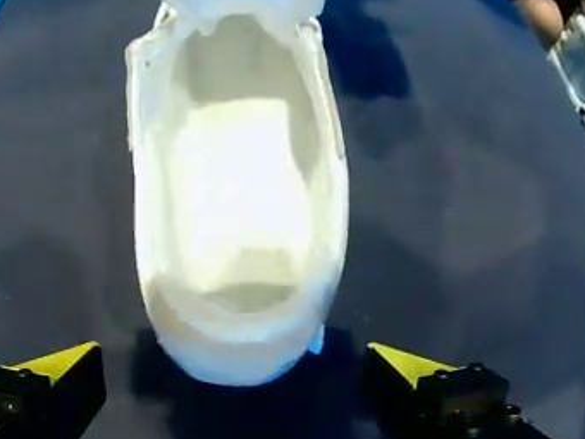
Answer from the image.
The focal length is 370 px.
> What's the z-distance of the point at (40,6) from the camera (centimetres)?
Maybe 27.2 cm.
> Work out how far the point at (396,176) is from the point at (40,6). (Unit: centimetres)
Close to 39.5 cm.
> What's the depth to the point at (93,95) (centimetres)?
I'd say 24.1 cm.
> Say the depth of the point at (217,426). (Unit: centimetres)
18.5 cm from the camera.
> camera to the point at (336,338) distance pls
(Unit: centimetres)
I'd estimate 20.9 cm.
